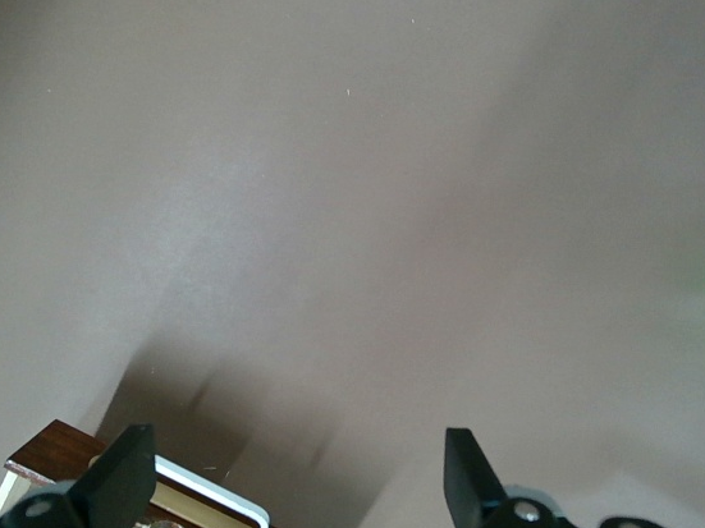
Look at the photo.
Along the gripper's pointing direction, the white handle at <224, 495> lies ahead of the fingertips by 0.301 metres.
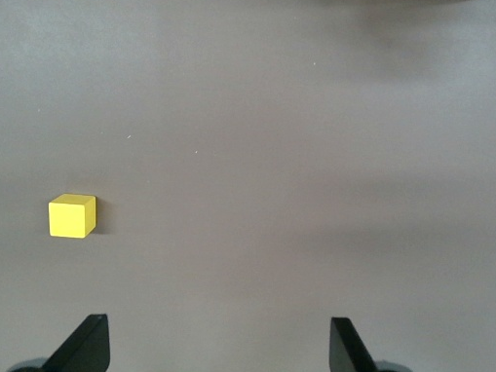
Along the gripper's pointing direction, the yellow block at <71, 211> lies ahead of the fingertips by 0.361 metres.
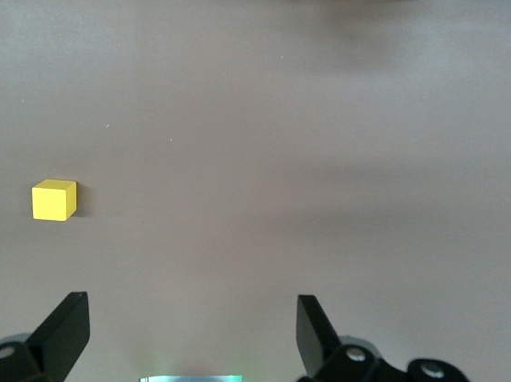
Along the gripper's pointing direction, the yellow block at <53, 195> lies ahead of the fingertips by 0.362 metres.
